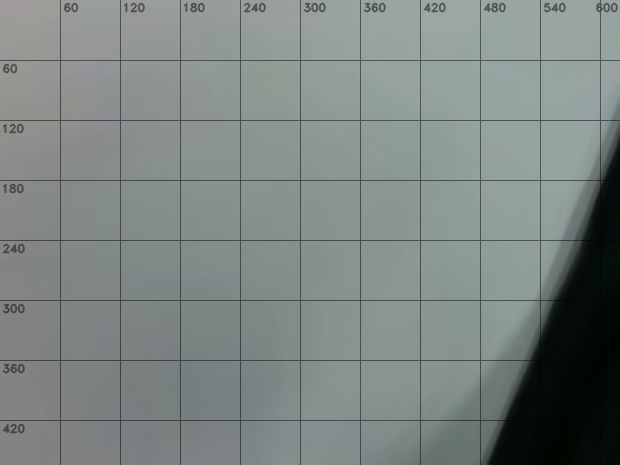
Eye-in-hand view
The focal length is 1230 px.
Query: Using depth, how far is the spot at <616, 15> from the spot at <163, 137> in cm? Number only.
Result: 15.4
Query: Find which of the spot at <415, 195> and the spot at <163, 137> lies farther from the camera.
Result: spot at <415, 195>
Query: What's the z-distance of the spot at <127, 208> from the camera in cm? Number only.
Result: 15.6
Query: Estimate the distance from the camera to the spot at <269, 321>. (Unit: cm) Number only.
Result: 17.6
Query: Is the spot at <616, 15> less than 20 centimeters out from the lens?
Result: No
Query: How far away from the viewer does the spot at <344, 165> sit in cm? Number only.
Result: 19.4
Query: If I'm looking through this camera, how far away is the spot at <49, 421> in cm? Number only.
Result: 14.4
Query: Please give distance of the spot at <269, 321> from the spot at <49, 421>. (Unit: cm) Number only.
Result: 4.2
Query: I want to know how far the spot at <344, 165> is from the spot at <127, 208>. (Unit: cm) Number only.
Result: 4.8
